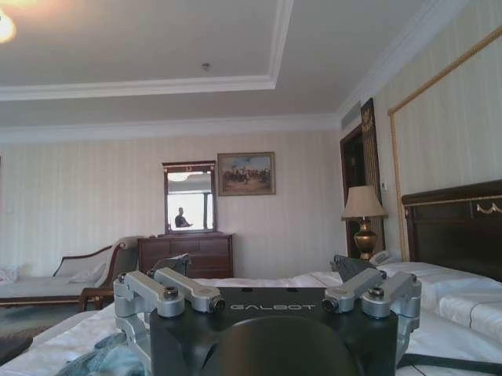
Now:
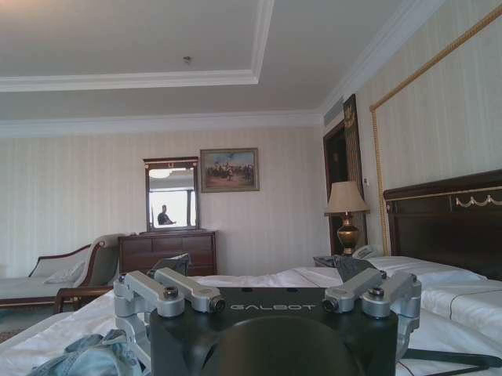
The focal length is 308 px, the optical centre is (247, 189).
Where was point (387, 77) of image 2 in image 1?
[406, 81]
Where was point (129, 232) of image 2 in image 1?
[148, 234]
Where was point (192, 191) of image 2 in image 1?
[209, 194]
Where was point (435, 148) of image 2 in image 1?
[455, 153]
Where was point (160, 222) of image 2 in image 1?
[177, 225]
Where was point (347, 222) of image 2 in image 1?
[364, 227]
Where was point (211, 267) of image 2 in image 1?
[228, 270]
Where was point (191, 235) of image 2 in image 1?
[208, 238]
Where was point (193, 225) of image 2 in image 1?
[210, 228]
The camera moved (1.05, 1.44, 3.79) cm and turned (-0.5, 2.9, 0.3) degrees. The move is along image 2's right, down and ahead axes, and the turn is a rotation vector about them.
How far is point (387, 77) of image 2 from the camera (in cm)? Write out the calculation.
Match in image 1: (406, 81)
Lens distortion: small
With the camera's turn undone = (406, 81) rotated by (0.5, -2.9, -0.3) degrees = (387, 80)
Parallax in y = 80 - 77 = 3 px, too small to triangulate
Depth by eye ≈ 254.7 cm
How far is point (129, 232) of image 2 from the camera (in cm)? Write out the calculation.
Match in image 1: (148, 234)
Lens distortion: small
With the camera's turn undone = (148, 234) rotated by (0.5, -2.9, -0.3) degrees = (131, 233)
Parallax in x = 131 - 129 = 2 px, too small to triangulate
Depth by eye ≈ 409.6 cm
